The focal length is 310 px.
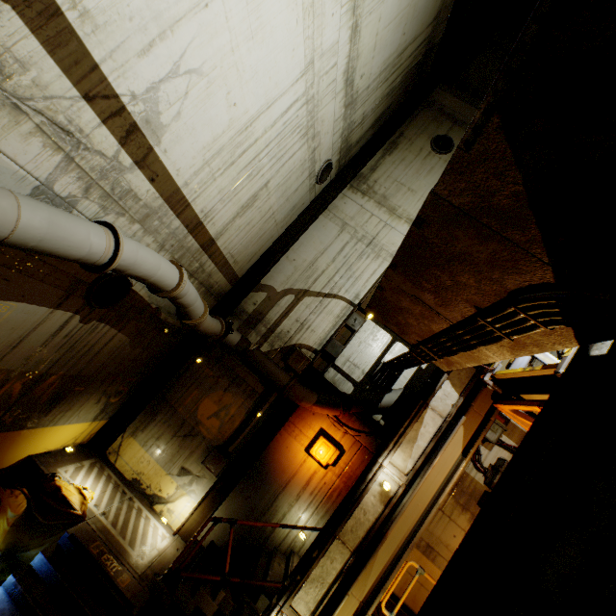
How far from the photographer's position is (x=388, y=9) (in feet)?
23.2

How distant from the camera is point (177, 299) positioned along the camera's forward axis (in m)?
5.46

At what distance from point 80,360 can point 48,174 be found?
3.93m

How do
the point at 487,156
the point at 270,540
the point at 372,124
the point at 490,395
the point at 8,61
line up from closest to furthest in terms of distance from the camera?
the point at 487,156 → the point at 8,61 → the point at 490,395 → the point at 270,540 → the point at 372,124

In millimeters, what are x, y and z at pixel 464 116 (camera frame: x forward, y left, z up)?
(11445, -5812, 7100)

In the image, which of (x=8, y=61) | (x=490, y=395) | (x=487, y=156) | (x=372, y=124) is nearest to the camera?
(x=487, y=156)

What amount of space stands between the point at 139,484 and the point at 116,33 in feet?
31.6

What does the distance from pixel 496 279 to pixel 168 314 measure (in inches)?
281

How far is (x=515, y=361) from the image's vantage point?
6.11 meters

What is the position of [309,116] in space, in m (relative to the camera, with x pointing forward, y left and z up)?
(7.26, -0.03, 4.50)

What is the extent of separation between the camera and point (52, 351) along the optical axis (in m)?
5.49

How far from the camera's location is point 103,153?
13.3 feet

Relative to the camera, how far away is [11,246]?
2.81 m

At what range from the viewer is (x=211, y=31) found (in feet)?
13.7

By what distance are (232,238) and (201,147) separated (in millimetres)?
2771

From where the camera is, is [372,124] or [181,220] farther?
[372,124]

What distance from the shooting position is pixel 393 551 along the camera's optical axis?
5.57m

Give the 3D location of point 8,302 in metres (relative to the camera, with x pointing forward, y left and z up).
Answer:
(4.30, 4.18, 0.07)

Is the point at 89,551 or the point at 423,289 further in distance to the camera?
the point at 89,551

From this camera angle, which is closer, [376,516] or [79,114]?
[79,114]

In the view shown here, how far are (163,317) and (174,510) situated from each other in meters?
5.20

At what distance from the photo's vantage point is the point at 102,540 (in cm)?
630

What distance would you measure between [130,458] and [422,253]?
9.37m
